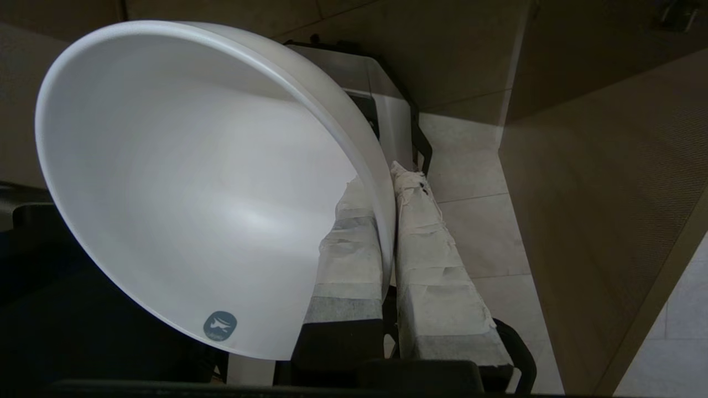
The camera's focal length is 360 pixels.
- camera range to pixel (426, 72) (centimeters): 105.8
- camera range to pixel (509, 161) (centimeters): 90.4
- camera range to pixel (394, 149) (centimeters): 90.9
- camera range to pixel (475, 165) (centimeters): 116.8
